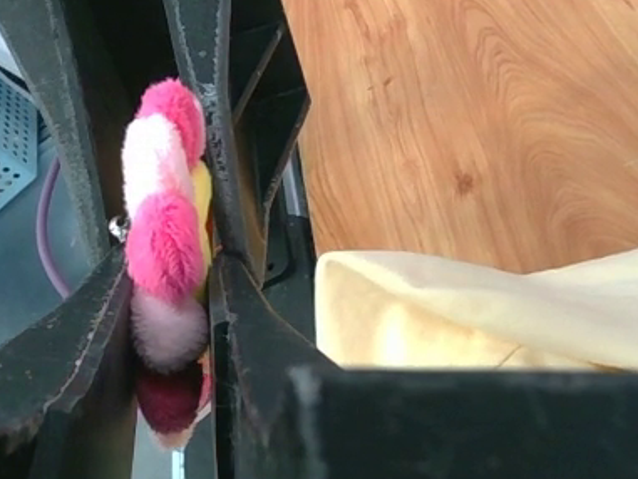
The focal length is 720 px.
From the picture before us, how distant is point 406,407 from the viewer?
0.035 m

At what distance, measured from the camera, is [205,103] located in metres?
0.152

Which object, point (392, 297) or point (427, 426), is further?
point (392, 297)

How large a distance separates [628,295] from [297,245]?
27.5 centimetres

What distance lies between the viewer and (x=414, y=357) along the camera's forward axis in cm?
31.0

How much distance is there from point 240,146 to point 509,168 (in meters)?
0.334

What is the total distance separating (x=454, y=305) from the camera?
288 millimetres

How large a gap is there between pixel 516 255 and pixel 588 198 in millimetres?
50

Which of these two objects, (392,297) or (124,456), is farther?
(392,297)

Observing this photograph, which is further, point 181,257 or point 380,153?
point 380,153

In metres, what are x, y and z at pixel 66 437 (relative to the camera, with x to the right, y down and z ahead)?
(-0.023, 0.018, 0.065)

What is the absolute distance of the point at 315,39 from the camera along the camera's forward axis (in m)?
0.656

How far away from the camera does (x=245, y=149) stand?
17.1 centimetres

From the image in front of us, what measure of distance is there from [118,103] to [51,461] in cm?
13.7

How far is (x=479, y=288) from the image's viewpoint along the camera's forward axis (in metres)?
0.287

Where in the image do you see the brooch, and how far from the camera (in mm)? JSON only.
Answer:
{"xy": [164, 221], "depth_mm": 110}

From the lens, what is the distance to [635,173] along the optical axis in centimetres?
42.1

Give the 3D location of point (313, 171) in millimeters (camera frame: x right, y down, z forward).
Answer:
(-6, -54, 571)
